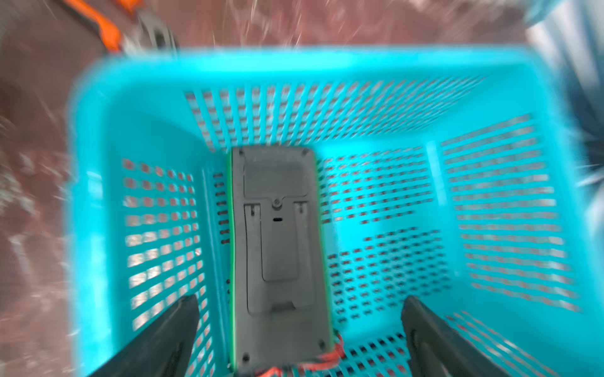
Need depth of pixel (328, 297) from the camera. (in cm) Just the number.
Answer: 17.5
How much more depth does pixel (456, 254) have than pixel (538, 274) (cm)? Just the number.
Answer: 6.3
Are the camera and pixel (312, 290) separated by more than 39 centimetres? (yes/no)
Answer: no
In this image, is pixel (498, 361) over 11 centimetres away from the camera? (yes/no)
Answer: yes
If I'm looking through this camera, how far away is pixel (432, 155) (cm)? Just the number.
Answer: 27.1
Based on this photo, what's the distance between pixel (498, 361) and pixel (527, 237) (cm)? Just the number.
Answer: 10.8
How far are pixel (328, 297) and pixel (456, 254) from each other (cm)? Just the number.
Answer: 18.9
Please report the distance between the lens and pixel (527, 237). (in cm) Just the number.
Answer: 20.0
